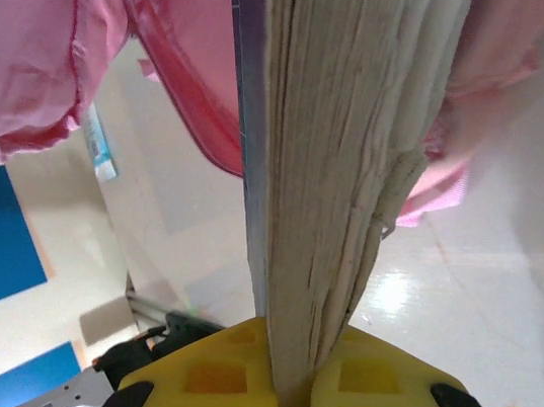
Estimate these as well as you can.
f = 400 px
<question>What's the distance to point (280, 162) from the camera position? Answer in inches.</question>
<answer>2.3 inches.</answer>
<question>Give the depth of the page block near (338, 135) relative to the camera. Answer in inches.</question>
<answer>2.3 inches.</answer>
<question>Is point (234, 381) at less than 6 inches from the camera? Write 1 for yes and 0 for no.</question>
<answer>1</answer>
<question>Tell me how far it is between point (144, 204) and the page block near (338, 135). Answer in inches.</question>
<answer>23.2 inches.</answer>
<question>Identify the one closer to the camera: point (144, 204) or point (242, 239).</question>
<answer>Point (242, 239).</answer>
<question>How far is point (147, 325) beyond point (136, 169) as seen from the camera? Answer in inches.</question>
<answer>8.4 inches.</answer>
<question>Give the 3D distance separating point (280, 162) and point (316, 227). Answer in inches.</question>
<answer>0.5 inches.</answer>
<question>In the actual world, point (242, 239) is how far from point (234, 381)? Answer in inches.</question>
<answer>13.8 inches.</answer>
